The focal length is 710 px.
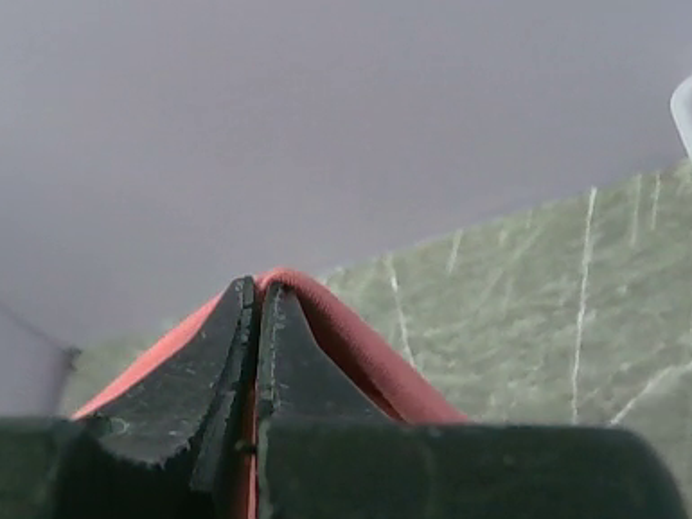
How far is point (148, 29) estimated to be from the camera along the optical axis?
23.81 inches

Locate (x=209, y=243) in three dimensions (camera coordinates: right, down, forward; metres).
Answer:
(-0.169, -0.021, 0.862)

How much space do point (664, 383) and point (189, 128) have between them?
48.9cm

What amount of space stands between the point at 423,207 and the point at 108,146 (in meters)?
0.350

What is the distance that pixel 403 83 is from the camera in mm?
653

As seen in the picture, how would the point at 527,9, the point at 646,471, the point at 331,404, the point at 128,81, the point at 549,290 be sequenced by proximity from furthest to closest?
the point at 549,290 > the point at 128,81 > the point at 527,9 > the point at 331,404 > the point at 646,471

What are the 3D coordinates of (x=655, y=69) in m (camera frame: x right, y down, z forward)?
(0.274, -0.170, 0.639)

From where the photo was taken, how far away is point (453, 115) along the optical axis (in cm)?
68.5

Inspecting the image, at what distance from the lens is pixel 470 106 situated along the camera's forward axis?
0.676 m

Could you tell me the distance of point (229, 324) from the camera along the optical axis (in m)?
0.116

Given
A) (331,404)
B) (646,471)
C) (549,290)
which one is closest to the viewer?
(646,471)

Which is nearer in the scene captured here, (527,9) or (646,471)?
(646,471)

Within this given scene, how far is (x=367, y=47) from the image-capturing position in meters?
0.619

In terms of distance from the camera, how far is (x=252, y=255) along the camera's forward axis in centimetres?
88.2

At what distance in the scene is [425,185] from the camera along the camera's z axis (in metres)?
0.769

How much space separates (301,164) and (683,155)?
1.242ft

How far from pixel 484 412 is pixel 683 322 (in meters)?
0.187

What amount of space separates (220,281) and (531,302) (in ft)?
1.352

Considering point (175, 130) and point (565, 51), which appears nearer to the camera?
point (565, 51)

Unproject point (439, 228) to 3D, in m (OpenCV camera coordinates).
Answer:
(0.105, -0.036, 0.821)

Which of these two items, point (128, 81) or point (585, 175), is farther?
point (585, 175)

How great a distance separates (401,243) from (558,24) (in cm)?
31.9

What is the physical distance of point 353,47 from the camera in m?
0.619
